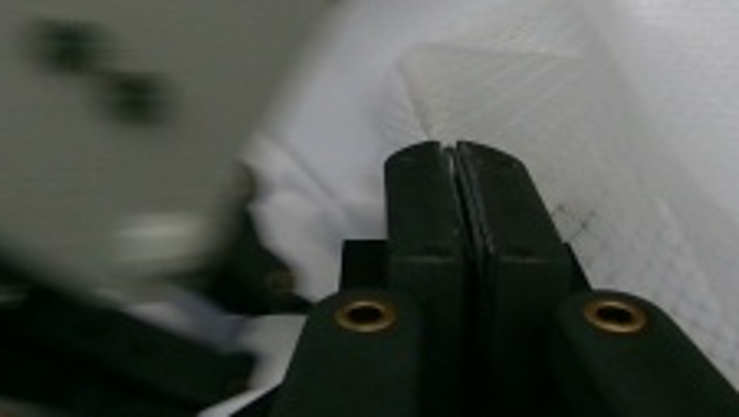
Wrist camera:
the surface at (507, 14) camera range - 12 inches.
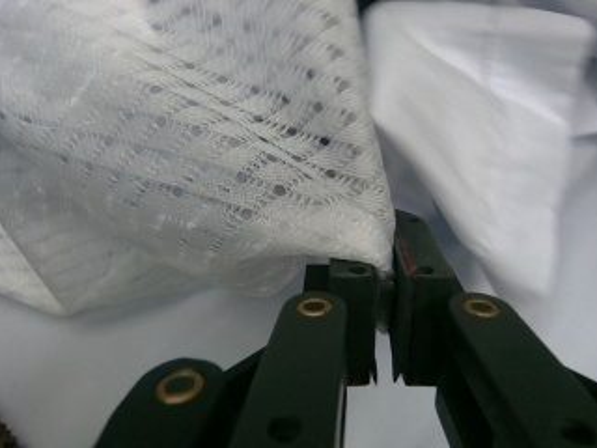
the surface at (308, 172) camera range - 3 inches.
